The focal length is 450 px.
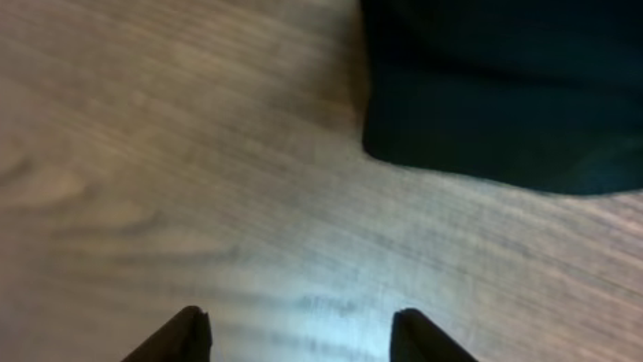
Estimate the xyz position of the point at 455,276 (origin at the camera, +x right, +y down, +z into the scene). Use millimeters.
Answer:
(45, 32, 153)

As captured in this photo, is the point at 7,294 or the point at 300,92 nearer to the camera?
the point at 300,92

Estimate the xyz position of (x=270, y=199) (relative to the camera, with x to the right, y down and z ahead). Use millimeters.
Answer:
(-18, 7, 159)

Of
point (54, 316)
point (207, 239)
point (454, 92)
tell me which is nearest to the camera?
point (454, 92)

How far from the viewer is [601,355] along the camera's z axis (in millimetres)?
151

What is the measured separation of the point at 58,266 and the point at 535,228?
18.5 centimetres

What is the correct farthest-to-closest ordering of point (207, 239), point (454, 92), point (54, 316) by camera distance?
point (54, 316) > point (207, 239) > point (454, 92)

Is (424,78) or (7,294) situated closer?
(424,78)

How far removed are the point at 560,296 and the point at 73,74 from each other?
18.9cm

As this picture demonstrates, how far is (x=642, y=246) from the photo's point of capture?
14.1cm

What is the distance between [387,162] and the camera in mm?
149

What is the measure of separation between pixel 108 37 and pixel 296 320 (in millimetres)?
125

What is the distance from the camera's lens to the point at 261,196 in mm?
160

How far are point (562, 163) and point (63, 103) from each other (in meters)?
0.176

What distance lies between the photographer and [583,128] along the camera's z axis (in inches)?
5.23

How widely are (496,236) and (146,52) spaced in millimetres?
136

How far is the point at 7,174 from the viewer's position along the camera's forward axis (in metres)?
0.178

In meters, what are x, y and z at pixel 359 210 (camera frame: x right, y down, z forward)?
(0.013, 0.010, 0.154)

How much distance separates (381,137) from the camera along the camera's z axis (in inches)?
5.77

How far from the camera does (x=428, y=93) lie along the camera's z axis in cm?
14.0

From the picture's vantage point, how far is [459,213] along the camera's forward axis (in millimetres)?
148

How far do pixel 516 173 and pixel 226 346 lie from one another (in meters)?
0.125
